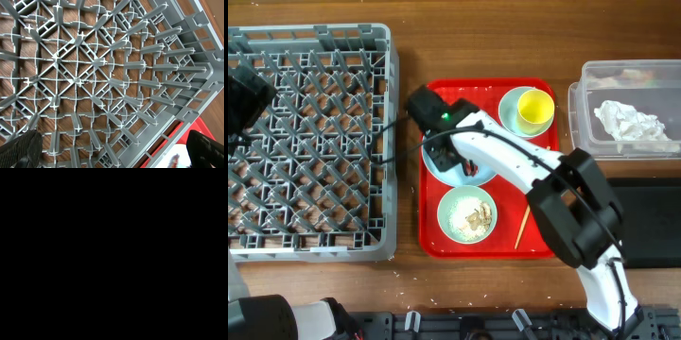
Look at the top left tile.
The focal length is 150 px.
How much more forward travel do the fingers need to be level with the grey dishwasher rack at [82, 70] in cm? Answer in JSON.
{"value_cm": 23.1}
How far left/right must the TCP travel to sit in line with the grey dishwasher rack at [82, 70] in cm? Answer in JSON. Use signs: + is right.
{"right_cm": -6.8}
